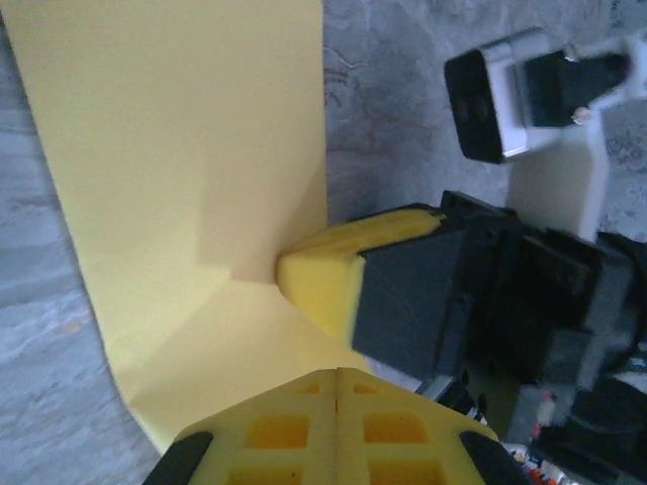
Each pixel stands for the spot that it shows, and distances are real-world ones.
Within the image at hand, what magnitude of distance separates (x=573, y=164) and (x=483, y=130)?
33 millimetres

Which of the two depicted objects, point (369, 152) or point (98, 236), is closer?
point (98, 236)

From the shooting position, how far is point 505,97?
0.133m

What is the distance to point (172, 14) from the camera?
10.5 centimetres

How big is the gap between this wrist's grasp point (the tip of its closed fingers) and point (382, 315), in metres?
0.049

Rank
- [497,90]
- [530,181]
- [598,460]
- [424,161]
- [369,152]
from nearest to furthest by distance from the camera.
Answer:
[497,90] < [530,181] < [369,152] < [424,161] < [598,460]

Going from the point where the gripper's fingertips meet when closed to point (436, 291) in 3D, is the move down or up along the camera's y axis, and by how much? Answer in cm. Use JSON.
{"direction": "up", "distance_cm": 1.8}

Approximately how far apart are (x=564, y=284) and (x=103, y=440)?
0.152 metres

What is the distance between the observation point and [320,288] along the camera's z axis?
0.141 m

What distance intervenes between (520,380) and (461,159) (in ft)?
0.536

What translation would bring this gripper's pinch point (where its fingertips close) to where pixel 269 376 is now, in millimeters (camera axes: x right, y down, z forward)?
(-27, 23, 80)

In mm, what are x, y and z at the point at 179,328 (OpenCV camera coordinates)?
(-50, 29, 133)

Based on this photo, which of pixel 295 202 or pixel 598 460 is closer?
pixel 295 202

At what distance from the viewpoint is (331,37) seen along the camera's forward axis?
14.8 cm

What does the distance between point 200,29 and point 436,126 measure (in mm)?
145

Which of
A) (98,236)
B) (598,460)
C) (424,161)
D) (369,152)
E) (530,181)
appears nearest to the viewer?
(98,236)

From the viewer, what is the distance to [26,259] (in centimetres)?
9.6

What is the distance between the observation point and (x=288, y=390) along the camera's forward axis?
0.258ft

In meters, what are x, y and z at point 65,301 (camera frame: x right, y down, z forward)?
(-0.070, 0.016, 0.105)

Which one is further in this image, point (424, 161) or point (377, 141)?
point (424, 161)

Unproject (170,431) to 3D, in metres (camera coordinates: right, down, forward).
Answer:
(-0.057, 0.068, 0.141)

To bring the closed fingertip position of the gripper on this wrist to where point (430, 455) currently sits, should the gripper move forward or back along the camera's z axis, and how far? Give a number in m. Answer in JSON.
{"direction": "back", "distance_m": 0.035}

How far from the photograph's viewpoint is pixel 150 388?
0.428 ft

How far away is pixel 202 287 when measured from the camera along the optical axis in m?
0.135

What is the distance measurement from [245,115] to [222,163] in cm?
1.7

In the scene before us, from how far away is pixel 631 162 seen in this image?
0.525 m
